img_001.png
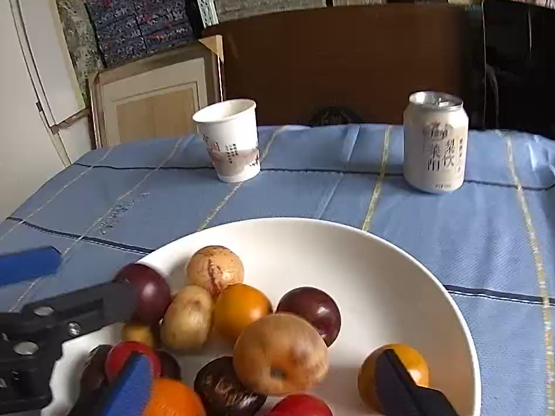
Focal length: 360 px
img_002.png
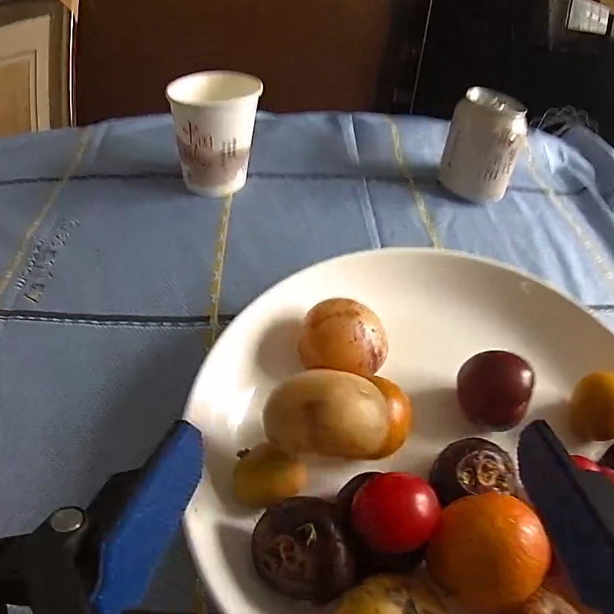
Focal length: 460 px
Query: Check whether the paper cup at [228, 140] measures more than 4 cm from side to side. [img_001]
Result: yes
